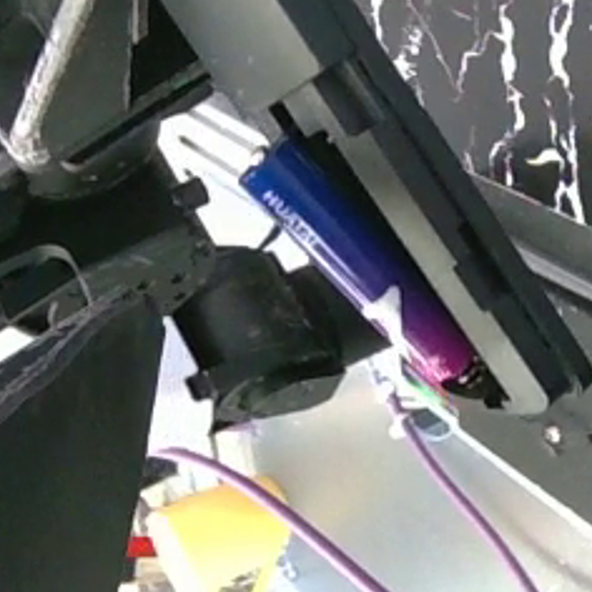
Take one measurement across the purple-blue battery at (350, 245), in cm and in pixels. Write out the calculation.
True size: about 4.3 cm
Endpoints: (266, 156), (468, 369)
Size in pixels = sqrt((468 - 266)^2 + (369 - 156)^2) = 294 px
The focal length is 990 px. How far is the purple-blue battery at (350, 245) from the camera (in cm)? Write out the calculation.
Depth = focal length * true size / size in pixels = 990 * 4.3 / 294 = 14.5 cm
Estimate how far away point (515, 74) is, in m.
0.453
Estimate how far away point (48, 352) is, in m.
0.122
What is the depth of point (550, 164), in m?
0.452
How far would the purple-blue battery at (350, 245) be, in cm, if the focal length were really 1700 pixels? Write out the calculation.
Depth = focal length * true size / size in pixels = 1700 * 4.3 / 294 = 24.9 cm
